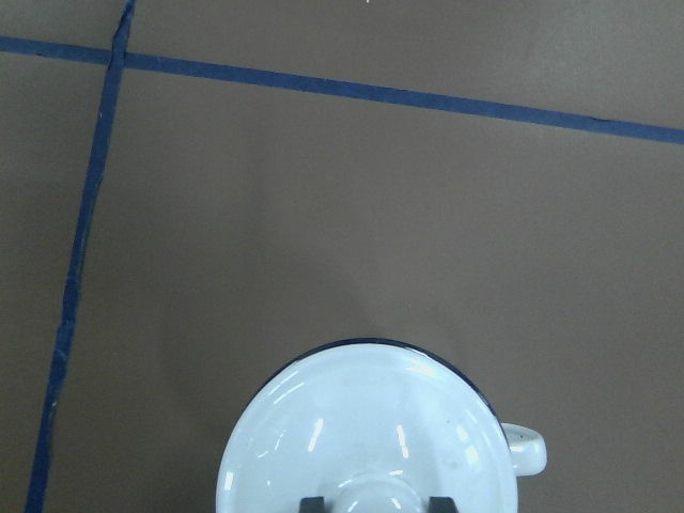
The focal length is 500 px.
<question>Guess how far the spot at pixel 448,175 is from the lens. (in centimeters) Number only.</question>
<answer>30.6</answer>
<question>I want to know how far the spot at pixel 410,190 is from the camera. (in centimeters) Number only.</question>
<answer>30.5</answer>
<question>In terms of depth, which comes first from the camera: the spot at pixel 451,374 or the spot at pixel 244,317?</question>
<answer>spot at pixel 451,374</answer>
